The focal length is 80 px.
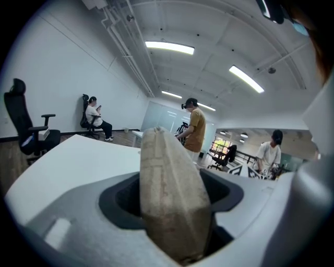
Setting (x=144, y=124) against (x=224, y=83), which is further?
(x=144, y=124)

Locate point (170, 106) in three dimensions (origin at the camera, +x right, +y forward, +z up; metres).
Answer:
(0.006, 5.015, 1.693)

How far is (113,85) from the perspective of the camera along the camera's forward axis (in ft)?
7.06

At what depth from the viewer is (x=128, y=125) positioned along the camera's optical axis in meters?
4.01

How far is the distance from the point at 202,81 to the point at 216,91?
95.8 centimetres

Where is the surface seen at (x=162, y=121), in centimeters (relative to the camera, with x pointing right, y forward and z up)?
(-46.8, 505.9, 72.7)

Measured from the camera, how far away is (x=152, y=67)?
2.46m

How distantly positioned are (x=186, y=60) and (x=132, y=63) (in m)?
1.95

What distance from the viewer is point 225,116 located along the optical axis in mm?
4672

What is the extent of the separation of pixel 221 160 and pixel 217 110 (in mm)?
4016

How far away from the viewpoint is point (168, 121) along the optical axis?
5.03m

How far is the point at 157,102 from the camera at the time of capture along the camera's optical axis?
16.675ft

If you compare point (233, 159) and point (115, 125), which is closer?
point (233, 159)

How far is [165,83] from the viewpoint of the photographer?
4.19 metres

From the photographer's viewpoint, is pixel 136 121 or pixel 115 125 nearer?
pixel 115 125

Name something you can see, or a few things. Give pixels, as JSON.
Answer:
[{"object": "case", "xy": [172, 193]}, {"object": "black office chair", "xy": [26, 130]}]

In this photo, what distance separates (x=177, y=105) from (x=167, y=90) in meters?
1.35

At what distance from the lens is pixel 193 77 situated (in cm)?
321.6
